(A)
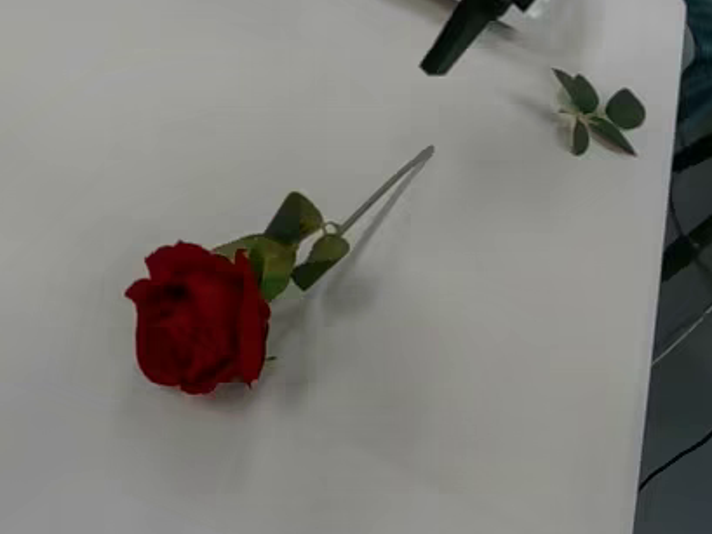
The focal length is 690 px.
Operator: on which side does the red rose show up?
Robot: left
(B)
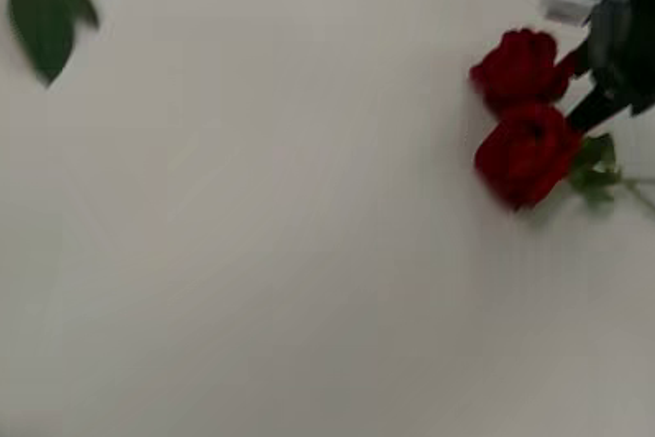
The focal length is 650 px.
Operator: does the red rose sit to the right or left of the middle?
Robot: right
